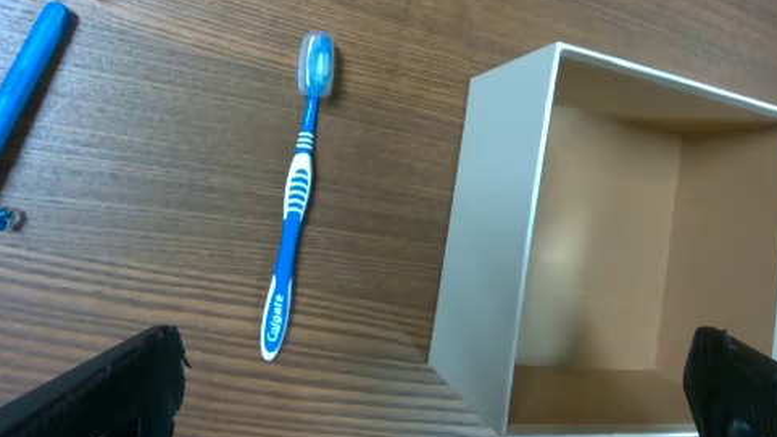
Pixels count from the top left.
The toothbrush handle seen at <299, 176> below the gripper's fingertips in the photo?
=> No.
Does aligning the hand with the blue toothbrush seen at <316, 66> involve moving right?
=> No.
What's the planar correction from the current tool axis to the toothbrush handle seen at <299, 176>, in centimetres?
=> 7.6 centimetres to the left; 6.0 centimetres down.
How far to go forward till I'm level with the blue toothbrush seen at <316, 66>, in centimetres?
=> 21.0 centimetres.
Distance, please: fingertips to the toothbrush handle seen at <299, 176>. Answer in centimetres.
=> 21.1 centimetres.
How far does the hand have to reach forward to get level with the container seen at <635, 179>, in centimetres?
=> 27.2 centimetres.
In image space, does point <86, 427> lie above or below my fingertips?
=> Below.
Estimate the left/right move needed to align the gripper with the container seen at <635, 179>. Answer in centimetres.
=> 14.7 centimetres to the right.
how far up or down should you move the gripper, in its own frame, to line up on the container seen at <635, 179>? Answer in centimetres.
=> 10.6 centimetres down.
